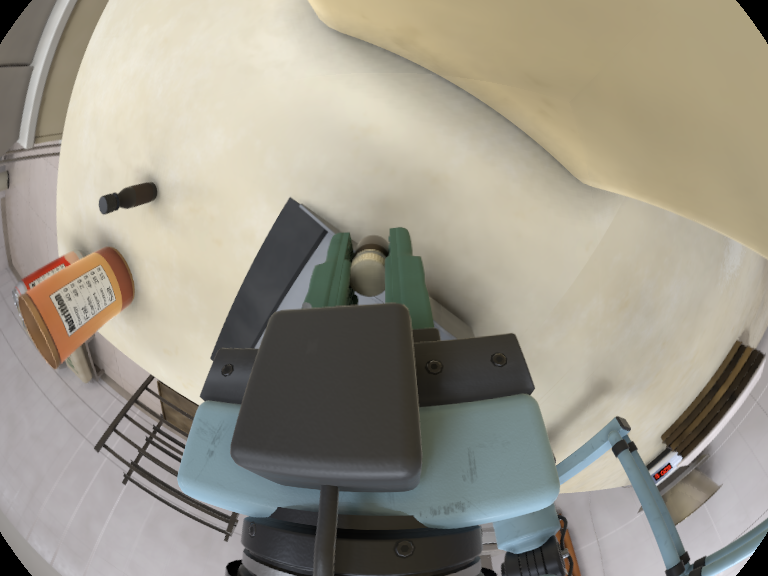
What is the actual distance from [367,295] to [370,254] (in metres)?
0.020

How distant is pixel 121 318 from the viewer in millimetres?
287

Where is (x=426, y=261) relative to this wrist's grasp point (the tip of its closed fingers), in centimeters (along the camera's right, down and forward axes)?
(4.4, -0.2, 8.4)

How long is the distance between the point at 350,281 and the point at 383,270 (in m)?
0.017

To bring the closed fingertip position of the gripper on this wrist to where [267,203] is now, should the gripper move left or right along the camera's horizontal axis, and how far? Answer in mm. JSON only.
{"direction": "left", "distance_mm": 97}

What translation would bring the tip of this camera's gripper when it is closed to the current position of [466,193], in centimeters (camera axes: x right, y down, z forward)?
(7.6, -5.8, 5.7)

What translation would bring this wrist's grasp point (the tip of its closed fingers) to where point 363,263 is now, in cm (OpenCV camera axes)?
(-0.3, 1.0, -3.3)

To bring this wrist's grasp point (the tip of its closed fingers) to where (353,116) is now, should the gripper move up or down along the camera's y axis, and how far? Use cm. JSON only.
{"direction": "up", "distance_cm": 11.5}

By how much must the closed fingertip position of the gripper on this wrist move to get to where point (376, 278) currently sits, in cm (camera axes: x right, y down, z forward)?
(0.3, 1.7, -2.9)

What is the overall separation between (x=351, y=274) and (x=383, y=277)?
1.5 cm

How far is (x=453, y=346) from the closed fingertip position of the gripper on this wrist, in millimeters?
96

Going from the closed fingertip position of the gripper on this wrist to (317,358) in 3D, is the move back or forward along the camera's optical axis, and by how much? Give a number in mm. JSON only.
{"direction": "back", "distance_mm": 109}

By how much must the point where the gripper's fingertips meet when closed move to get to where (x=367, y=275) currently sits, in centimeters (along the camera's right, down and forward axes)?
(-0.1, 1.6, -3.0)

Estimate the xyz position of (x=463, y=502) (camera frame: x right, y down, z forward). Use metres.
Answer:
(0.016, 0.043, 0.041)

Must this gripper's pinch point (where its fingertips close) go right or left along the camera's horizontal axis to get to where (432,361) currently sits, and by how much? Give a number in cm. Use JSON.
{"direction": "right", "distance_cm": 1.9}

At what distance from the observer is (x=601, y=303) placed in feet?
0.835

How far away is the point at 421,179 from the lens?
0.689ft

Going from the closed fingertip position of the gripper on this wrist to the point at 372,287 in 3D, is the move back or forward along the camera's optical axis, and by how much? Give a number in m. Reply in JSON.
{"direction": "back", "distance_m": 0.027}

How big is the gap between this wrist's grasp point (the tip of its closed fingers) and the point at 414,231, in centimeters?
8.4

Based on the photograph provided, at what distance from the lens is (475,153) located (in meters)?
0.198
